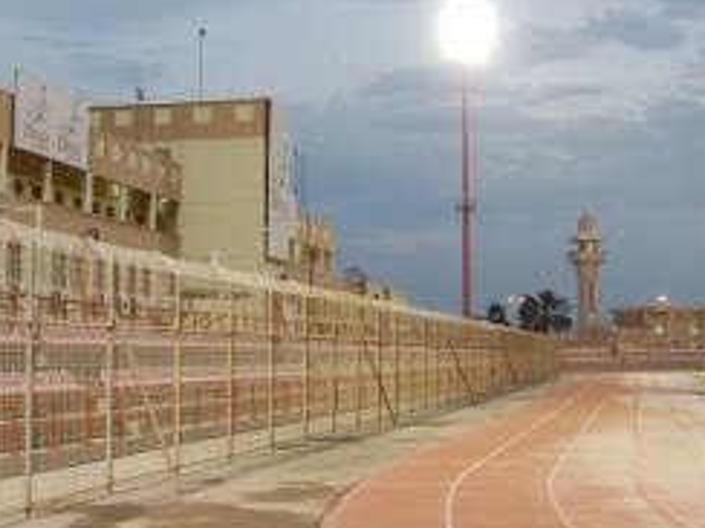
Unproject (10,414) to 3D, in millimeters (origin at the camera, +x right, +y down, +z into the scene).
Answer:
(-4215, 1849, 16509)

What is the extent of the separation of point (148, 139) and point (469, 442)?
50.0 meters

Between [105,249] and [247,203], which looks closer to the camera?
[105,249]

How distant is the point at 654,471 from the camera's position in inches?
828

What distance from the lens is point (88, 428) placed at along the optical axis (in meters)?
19.9

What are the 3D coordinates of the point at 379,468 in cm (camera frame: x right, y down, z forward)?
(42, 319, 2120)

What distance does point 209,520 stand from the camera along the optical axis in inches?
580

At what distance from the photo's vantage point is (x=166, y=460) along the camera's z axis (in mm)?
18851

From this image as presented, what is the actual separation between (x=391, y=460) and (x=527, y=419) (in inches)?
498

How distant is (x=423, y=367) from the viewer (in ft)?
133

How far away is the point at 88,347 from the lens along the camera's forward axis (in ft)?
61.6

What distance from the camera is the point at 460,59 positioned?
4440 cm

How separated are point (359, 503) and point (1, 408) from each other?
4.48 meters

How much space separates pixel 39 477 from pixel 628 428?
16759 mm

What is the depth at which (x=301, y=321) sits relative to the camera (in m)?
26.4

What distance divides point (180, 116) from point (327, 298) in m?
47.4

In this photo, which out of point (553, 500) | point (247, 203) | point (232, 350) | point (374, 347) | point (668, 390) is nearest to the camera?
point (553, 500)

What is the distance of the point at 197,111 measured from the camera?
242ft

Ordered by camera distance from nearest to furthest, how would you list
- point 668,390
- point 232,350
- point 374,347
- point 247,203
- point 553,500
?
point 553,500 < point 232,350 < point 374,347 < point 668,390 < point 247,203

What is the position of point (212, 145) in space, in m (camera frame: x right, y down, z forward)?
(-7.64, -6.44, 73.06)

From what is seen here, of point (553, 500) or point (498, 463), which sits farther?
point (498, 463)

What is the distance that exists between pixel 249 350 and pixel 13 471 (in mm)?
7726

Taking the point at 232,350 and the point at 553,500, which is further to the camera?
the point at 232,350
